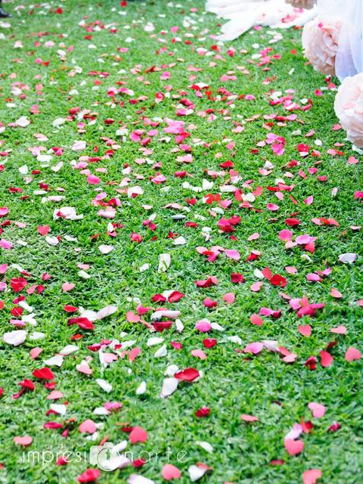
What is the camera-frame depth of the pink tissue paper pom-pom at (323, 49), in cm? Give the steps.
Edges: (328, 16), (321, 73)
True size across the view: about 29.7 cm
Size in pixels = sqrt((328 - 321)^2 + (73 - 16)^2) = 57 px
Focal length: about 630 px
Distance = focal length * true size / size in pixels = 630 * 29.7 / 57 = 328.3 cm
